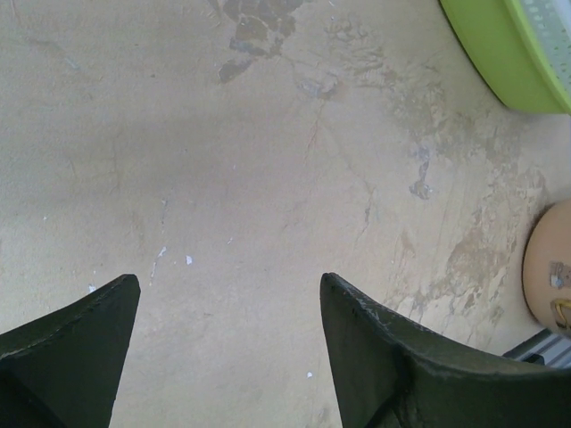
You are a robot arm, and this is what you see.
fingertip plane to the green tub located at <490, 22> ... 0.326 m
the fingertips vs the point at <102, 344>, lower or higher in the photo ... higher
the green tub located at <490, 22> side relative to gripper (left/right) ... right
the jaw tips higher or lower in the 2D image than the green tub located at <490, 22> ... lower
